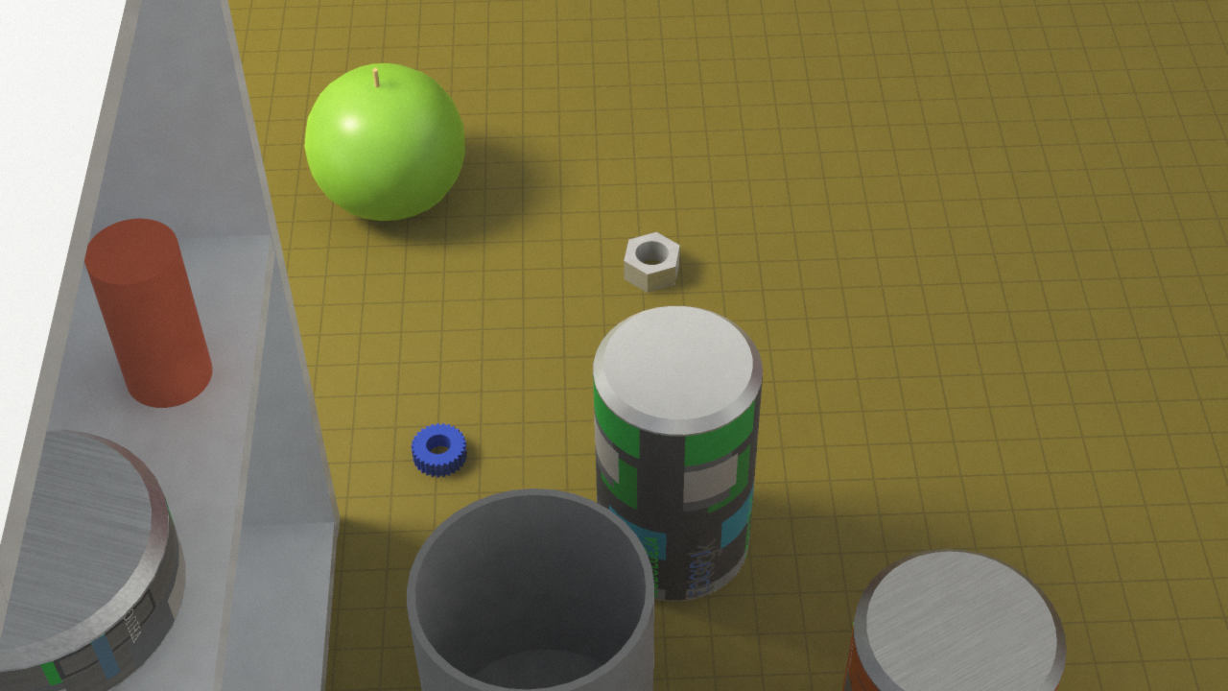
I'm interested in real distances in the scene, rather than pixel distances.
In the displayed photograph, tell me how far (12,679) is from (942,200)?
570 mm

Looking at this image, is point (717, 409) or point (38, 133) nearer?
point (38, 133)

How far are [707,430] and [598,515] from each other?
0.053 meters

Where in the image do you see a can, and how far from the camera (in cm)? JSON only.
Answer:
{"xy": [679, 442], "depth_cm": 67.1}

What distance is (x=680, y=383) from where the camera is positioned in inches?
26.72

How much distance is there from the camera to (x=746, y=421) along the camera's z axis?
68.2 cm

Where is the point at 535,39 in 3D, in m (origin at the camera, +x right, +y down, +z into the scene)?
(-0.045, -0.174, 1.008)

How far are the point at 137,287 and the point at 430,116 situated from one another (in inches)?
13.46

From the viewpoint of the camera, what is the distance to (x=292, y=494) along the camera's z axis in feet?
2.488

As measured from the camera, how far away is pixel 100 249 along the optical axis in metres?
0.553

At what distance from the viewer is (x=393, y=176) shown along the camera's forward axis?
0.864 m

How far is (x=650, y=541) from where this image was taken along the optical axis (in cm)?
72.3

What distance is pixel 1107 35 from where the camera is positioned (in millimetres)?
1005

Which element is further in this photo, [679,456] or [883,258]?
[883,258]

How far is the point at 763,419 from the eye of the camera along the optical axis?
0.823 metres

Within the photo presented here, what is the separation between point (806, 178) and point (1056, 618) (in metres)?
0.361

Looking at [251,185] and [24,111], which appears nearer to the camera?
[24,111]

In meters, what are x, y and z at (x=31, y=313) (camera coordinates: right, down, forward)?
(-0.124, -0.007, 0.375)

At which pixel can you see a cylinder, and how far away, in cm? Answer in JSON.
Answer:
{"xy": [150, 312], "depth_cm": 55.4}
